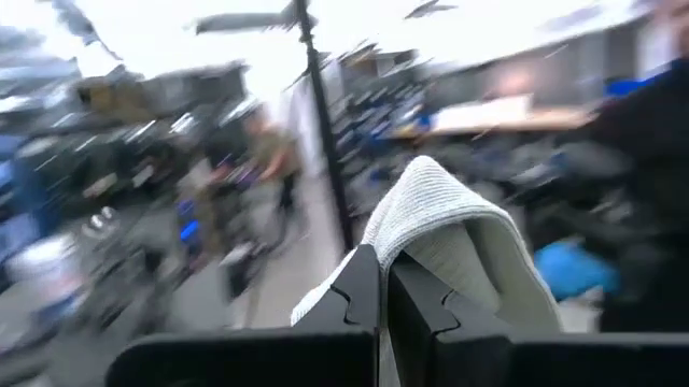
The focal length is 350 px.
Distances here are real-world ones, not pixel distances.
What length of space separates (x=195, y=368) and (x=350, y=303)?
0.119 feet

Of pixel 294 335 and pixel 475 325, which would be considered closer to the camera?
pixel 294 335

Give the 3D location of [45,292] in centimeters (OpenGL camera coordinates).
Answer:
(-79.7, -25.4, -91.2)

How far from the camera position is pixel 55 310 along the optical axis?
930 millimetres

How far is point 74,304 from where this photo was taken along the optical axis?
3.190ft

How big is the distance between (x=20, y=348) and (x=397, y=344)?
118.4 centimetres

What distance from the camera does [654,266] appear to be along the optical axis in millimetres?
519

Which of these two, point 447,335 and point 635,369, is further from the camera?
point 447,335

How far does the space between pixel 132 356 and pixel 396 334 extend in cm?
6.5

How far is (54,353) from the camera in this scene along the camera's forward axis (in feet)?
2.778

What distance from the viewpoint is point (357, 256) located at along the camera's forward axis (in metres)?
0.097

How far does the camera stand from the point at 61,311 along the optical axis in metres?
0.941

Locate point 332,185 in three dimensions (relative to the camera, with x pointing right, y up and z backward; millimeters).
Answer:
(-27, 21, -631)

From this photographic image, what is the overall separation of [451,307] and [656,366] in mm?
33

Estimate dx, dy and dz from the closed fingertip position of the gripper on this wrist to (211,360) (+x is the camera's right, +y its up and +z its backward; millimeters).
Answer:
(-24, 2, 74)

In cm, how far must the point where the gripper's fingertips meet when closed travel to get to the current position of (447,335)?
5.3

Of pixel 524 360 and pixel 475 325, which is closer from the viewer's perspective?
pixel 524 360

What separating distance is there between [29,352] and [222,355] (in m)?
1.176

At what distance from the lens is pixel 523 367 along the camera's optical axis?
0.118ft

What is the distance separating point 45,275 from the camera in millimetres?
912

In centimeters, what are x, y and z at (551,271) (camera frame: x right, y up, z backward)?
(33.9, -12.4, -57.4)

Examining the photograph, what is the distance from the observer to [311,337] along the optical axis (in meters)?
0.036

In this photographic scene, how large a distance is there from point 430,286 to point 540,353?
4.2 cm

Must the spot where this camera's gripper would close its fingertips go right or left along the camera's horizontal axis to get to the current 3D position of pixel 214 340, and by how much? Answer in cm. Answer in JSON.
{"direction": "left", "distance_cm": 2.4}
